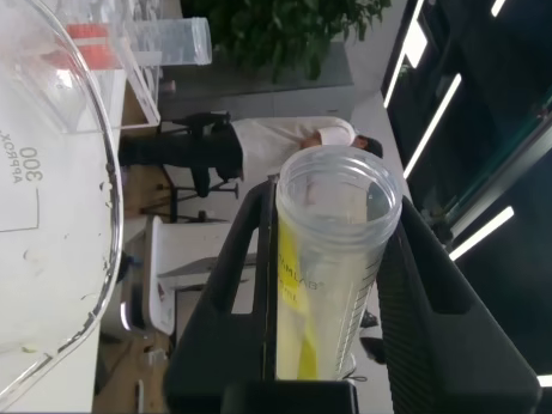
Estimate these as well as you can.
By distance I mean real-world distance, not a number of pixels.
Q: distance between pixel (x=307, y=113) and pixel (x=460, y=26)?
2.28 meters

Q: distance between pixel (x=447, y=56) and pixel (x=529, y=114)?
1.52 meters

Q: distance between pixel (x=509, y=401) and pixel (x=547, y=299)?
4.81 meters

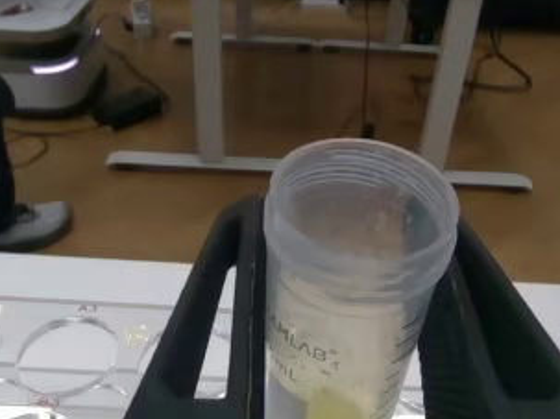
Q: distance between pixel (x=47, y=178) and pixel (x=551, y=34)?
2.22 meters

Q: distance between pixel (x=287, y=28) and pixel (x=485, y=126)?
1.05 meters

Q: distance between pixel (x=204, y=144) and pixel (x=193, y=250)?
0.34 meters

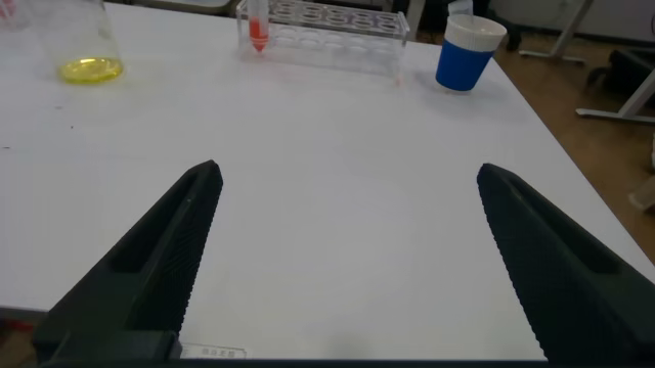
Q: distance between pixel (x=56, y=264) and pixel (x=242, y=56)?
0.38 meters

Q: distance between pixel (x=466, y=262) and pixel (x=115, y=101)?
0.42 meters

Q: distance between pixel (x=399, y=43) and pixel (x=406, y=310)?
0.39 meters

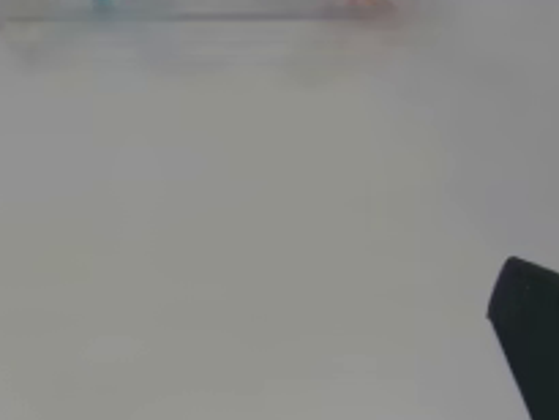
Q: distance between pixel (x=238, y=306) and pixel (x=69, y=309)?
0.06 meters

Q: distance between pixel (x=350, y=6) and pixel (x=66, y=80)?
0.19 meters

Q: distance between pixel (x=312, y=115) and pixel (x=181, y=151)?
0.07 meters

